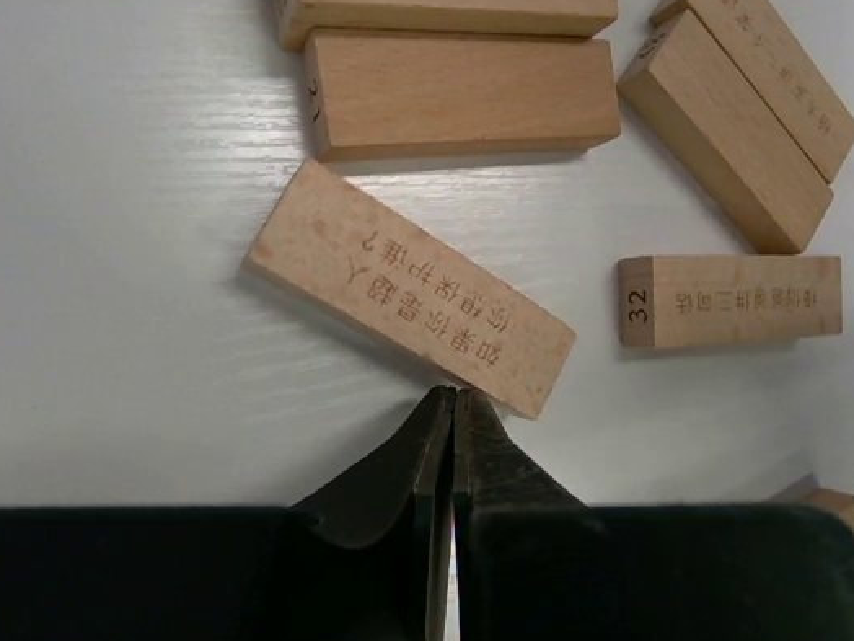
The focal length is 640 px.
Query: Compute the real length of the tilted engraved block. Report lengths in metres. A rough figure will do. Reply in plain English.
Result: Approximately 0.07 m.
Query: Determine the distance from the white bench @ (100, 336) to the tilted engraved block @ (409, 287). Report lengths in metres. A rough figure will do. Reply in plain English.
Result: It comes to 0.06 m.
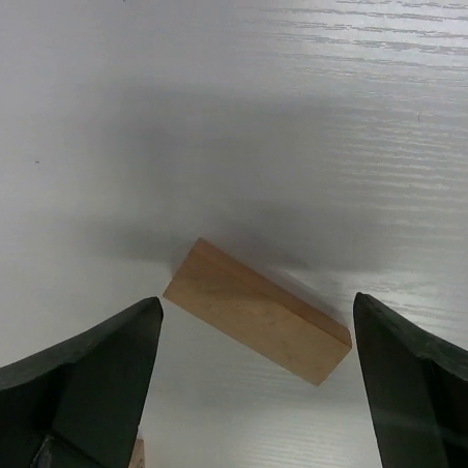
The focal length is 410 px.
Query: Compute the real length of the slanted block. Report lengths in metres. A rough figure will do. Reply in plain English.
Result: Approximately 0.07 m.
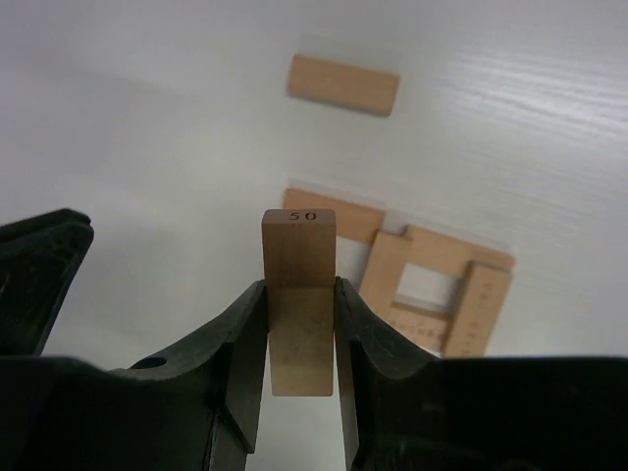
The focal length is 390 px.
Query: Compute the real length of the lone block. Report lengths in metres. A rough figure will do. Reply in plain English.
Result: Approximately 0.08 m.
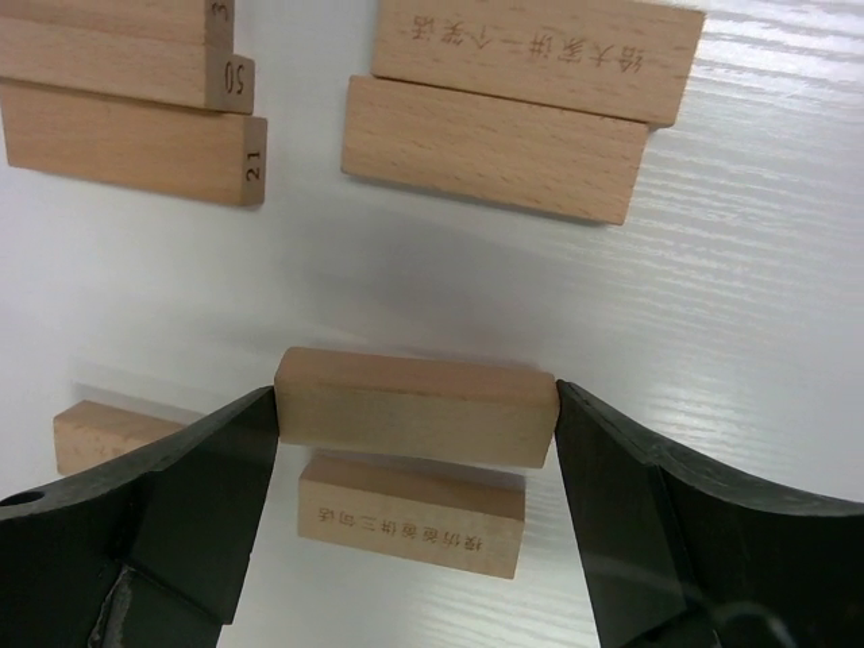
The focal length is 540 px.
Query: Compute the real length of the light-tan wood block. Report lengths in metres. A rough figure will do. Reply in plain English.
Result: Approximately 0.07 m.
